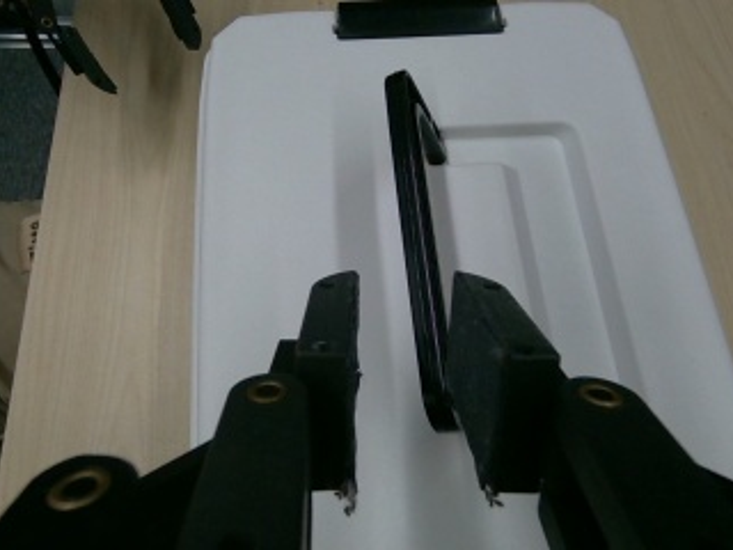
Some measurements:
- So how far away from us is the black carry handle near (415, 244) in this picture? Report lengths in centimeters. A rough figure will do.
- Around 14 centimetres.
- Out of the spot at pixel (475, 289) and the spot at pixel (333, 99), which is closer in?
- The spot at pixel (475, 289) sits closer.
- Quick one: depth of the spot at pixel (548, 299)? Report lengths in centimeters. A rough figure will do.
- 18 centimetres.
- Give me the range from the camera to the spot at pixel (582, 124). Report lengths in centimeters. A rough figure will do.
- Close to 20 centimetres.
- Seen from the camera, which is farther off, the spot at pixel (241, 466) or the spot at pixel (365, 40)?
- The spot at pixel (365, 40) sits farther back.
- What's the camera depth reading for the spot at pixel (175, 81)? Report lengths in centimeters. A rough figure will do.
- The spot at pixel (175, 81) sits about 36 centimetres away.
